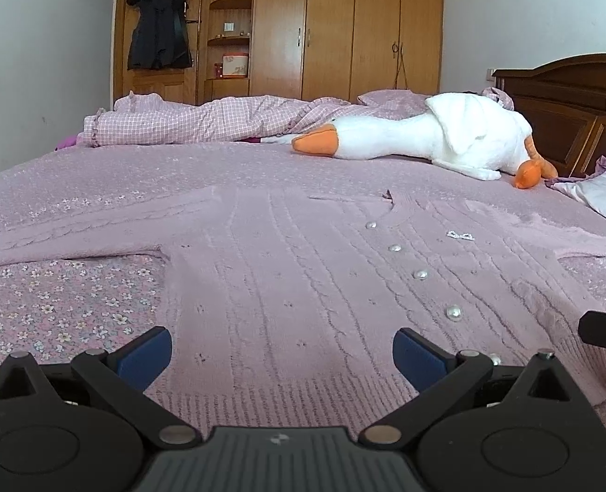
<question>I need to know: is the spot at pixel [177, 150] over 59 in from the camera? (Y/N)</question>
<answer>N.</answer>
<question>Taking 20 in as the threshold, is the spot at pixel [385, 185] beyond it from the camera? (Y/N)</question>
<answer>Y.</answer>
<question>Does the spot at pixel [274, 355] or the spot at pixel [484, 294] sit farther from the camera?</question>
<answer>The spot at pixel [484, 294].</answer>
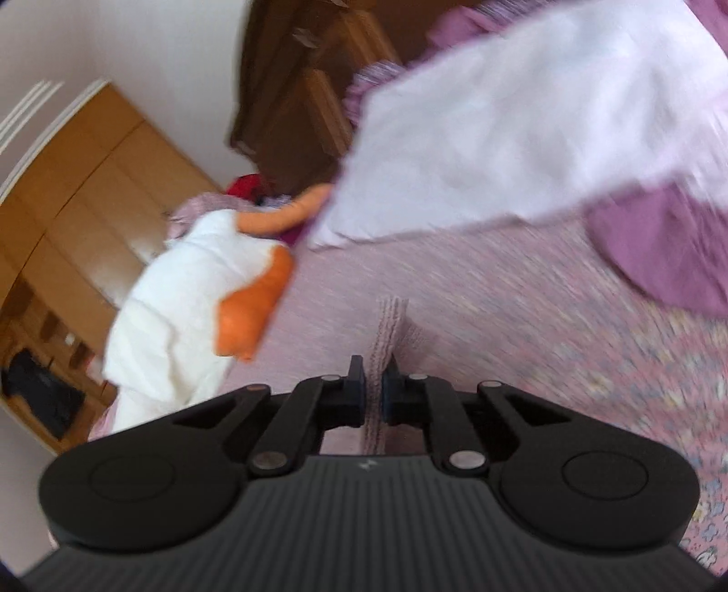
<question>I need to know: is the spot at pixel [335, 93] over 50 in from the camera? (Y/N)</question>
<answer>N.</answer>
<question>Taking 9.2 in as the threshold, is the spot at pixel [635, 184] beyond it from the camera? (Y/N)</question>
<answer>N.</answer>
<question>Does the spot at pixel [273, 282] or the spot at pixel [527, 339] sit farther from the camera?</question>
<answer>The spot at pixel [273, 282].</answer>
